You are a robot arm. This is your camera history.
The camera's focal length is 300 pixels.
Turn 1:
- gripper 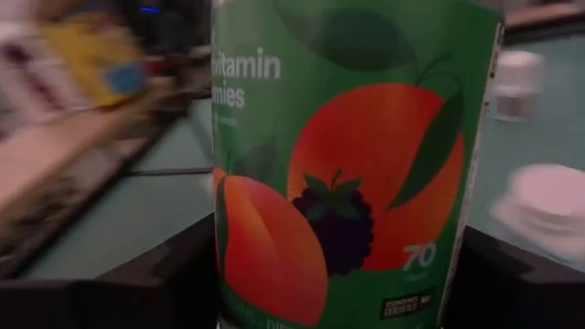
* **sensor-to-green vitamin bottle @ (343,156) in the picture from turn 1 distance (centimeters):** 5.4
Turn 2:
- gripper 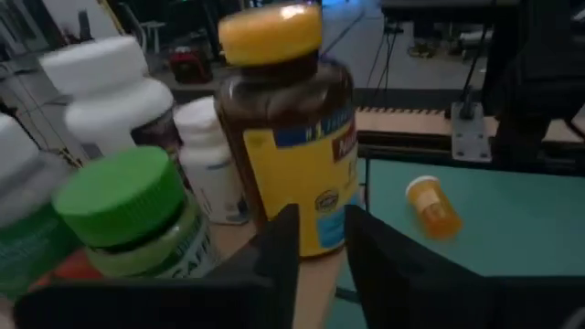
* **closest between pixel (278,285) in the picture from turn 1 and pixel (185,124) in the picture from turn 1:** pixel (278,285) in the picture from turn 1
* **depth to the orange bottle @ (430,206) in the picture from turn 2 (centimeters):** 35.2
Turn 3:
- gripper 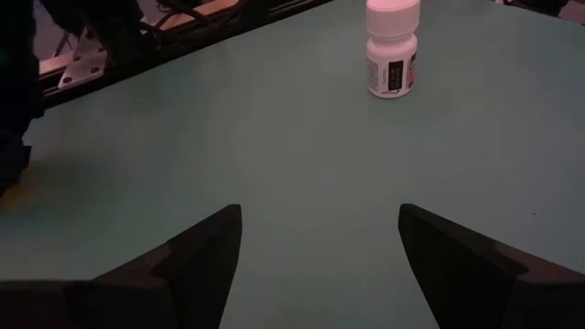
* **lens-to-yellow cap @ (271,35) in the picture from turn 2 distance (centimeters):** 11.9
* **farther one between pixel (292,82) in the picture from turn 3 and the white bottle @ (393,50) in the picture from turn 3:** pixel (292,82) in the picture from turn 3
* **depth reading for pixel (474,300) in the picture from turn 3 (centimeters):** 6.9
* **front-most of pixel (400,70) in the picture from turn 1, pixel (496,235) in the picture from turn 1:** pixel (400,70) in the picture from turn 1
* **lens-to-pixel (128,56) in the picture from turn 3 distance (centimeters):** 31.7
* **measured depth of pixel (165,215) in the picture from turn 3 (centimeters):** 19.4
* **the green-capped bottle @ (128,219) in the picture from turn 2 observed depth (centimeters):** 10.5
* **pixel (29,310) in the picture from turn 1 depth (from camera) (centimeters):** 3.6
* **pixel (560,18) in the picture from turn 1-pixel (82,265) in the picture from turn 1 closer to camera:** pixel (82,265) in the picture from turn 1
